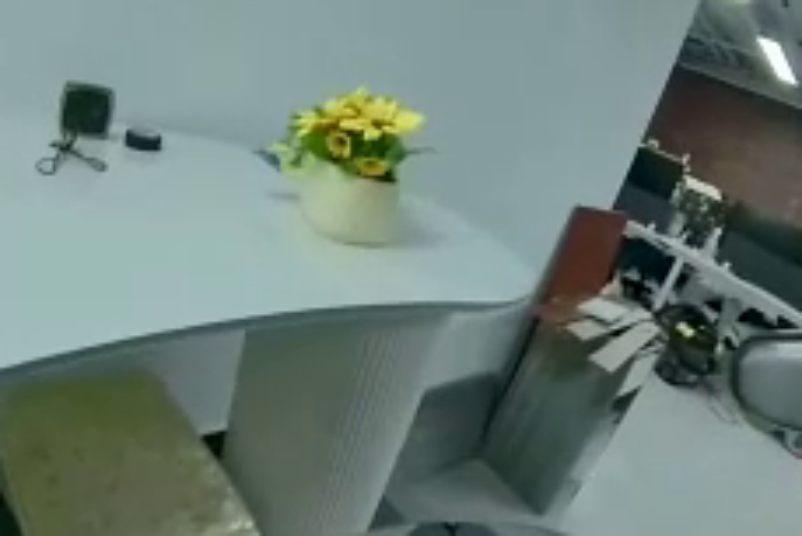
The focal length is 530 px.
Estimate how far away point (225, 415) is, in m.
1.09
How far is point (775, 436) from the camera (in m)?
3.07
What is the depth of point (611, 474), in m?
2.15
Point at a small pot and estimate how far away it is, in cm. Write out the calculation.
Location: (355, 208)
Endpoints: (302, 204), (397, 204)
Size in the image = 397 - 302 = 95 px
Real size ≈ 10.8 cm
Distance from the camera = focal length * real size / size in the image = 530 * 10.8 / 95 = 60.3 cm
